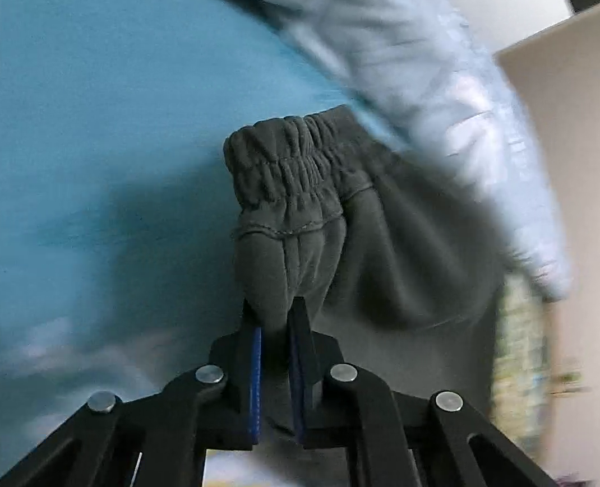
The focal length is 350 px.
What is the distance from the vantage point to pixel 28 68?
0.445 feet

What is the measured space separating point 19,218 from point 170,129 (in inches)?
4.24

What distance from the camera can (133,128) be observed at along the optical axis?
18.0cm

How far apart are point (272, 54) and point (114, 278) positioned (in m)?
0.228

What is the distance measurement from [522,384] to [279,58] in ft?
2.473

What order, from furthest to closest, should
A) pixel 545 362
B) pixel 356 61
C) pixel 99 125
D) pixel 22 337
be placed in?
pixel 545 362 > pixel 356 61 > pixel 99 125 > pixel 22 337

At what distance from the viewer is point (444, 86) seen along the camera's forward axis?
343 millimetres

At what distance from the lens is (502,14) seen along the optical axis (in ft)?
3.561

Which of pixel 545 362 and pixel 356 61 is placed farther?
pixel 545 362

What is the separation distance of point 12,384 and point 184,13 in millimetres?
279

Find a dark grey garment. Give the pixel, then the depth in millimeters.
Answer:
(299,181), 132 millimeters

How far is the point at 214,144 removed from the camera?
21.6 centimetres

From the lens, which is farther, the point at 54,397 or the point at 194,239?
the point at 194,239

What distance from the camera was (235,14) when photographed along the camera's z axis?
0.252 meters

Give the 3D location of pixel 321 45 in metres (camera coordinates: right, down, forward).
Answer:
(0.025, -0.196, 0.303)

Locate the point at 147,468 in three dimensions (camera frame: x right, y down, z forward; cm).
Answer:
(-2.5, 4.0, 4.6)

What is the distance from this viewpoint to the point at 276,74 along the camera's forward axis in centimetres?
26.8

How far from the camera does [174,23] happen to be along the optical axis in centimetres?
20.9
